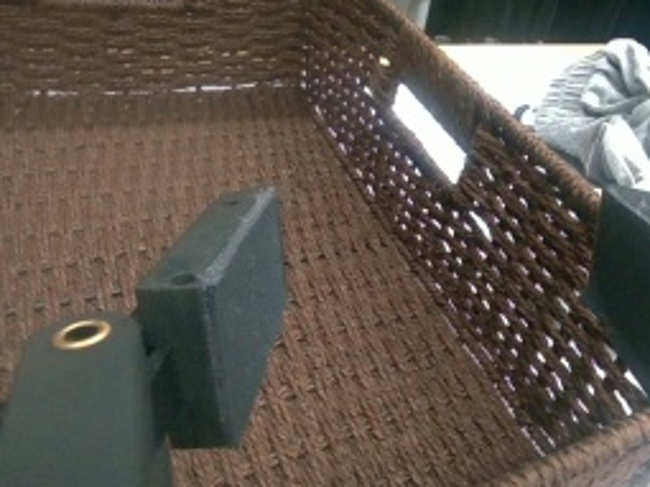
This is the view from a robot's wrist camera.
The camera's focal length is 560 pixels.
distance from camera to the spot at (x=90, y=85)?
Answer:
15.7 inches.
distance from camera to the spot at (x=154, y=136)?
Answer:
15.0 inches.
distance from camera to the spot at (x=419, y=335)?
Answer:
11.0 inches.
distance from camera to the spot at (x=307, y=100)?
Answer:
17.1 inches.
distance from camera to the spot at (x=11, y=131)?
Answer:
14.4 inches.
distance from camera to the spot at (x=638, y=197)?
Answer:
3.7 inches.
